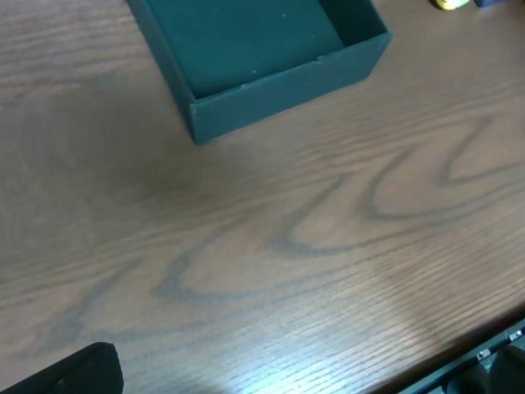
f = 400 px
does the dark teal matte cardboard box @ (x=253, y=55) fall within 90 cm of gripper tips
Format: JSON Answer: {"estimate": true}
